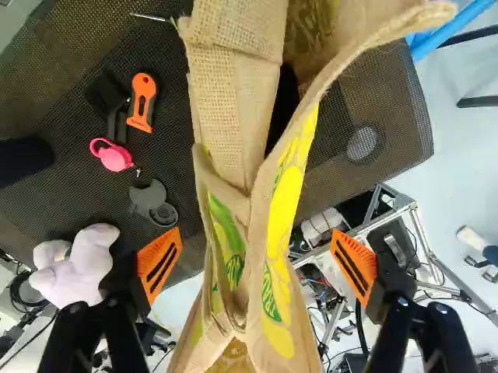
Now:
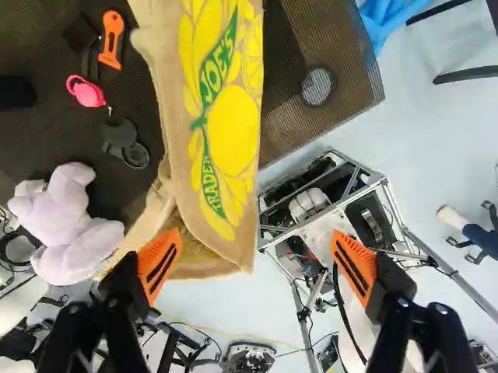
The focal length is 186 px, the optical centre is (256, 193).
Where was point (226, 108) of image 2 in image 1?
[279, 193]
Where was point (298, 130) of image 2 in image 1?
[338, 187]
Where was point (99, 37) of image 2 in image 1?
[128, 100]
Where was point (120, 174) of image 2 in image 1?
[145, 231]
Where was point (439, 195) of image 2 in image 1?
[459, 216]
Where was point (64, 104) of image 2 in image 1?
[87, 166]
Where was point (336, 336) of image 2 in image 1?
[349, 355]
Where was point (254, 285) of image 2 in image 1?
hidden
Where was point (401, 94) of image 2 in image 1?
hidden
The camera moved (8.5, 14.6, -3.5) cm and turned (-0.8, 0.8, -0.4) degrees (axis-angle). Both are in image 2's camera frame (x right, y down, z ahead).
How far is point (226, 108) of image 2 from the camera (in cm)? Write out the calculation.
In image 1: (279, 193)
Lens distortion: small
Corrected for the turn = (279, 193) rotated by (0.8, -0.8, 0.4) degrees = (276, 191)
Disparity in y = 191 - 108 = 83 px
Pixels from centre = 191 - 193 = -2 px
Depth = (focal length × move down - pixels from centre × move ahead) / disparity = (186 × 14.6 - (-2) × (-3.5)) / 83 = (2715.6 - 7) / 83 = 2708.6 / 83 = 32.6 cm
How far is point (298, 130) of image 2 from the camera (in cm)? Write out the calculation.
In image 1: (338, 187)
Lens distortion: small
Corrected for the turn = (338, 187) rotated by (0.8, -0.8, 0.4) degrees = (335, 185)
Disparity in y = 185 - 130 = 55 px
Pixels from centre = 185 - 193 = -8 px
Depth = (focal length × move down - pixels from centre × move ahead) / disparity = (186 × 14.6 - (-8) × (-3.5)) / 55 = (2715.6 - 28) / 55 = 2687.6 / 55 = 48.9 cm
